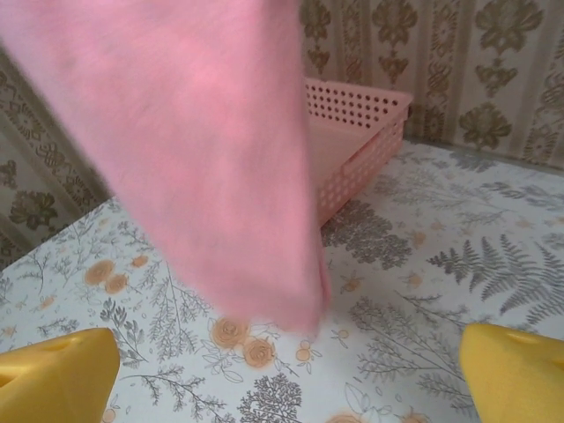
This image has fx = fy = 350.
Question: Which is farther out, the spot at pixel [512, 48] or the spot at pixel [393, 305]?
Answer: the spot at pixel [512, 48]

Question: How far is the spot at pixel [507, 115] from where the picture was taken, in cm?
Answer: 45.0 centimetres

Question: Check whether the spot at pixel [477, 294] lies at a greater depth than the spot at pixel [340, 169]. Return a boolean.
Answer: false

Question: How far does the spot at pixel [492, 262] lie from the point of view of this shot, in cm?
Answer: 34.6 centimetres

